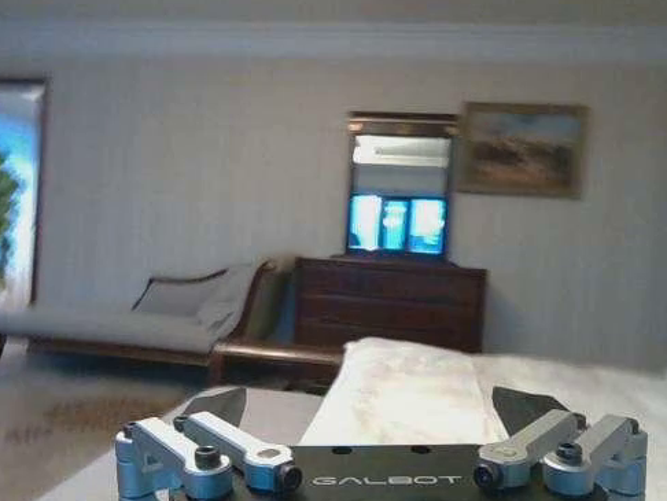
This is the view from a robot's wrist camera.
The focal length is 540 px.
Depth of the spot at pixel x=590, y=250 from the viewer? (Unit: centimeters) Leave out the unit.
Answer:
353.1
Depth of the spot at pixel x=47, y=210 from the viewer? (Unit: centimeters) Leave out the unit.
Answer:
410.7
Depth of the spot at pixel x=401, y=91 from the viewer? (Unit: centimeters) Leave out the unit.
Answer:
373.3
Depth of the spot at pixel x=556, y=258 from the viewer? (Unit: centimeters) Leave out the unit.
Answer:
356.3
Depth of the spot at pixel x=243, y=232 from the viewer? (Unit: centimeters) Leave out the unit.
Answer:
388.0
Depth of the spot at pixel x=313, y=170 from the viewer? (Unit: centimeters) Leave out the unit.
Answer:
381.2
